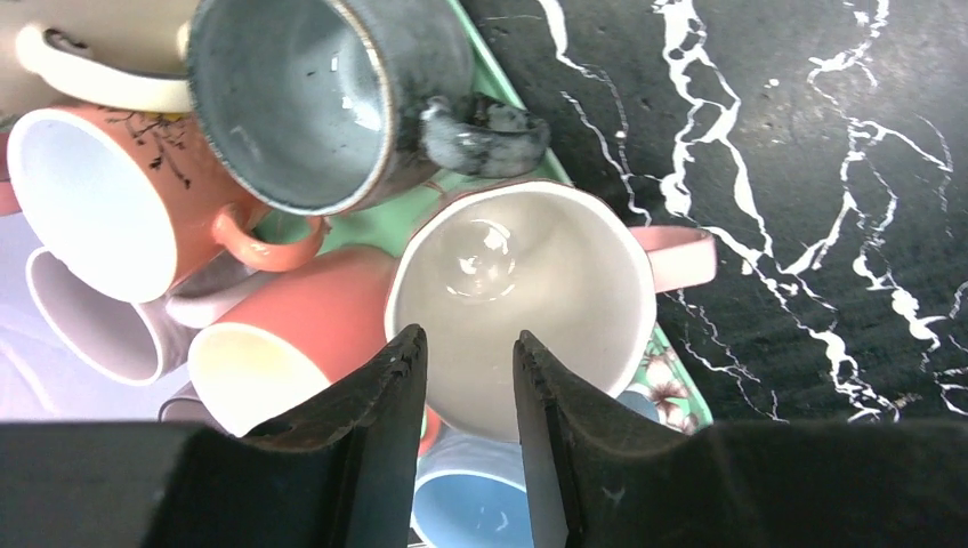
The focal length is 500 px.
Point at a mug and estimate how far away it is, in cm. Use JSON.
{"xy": [136, 206], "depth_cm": 18.5}
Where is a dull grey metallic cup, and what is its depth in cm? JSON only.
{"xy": [340, 109], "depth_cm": 24.7}
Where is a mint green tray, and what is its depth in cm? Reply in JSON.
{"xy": [378, 227], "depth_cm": 28.1}
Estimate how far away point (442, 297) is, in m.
0.197
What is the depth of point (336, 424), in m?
0.078
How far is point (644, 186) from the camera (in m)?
0.229
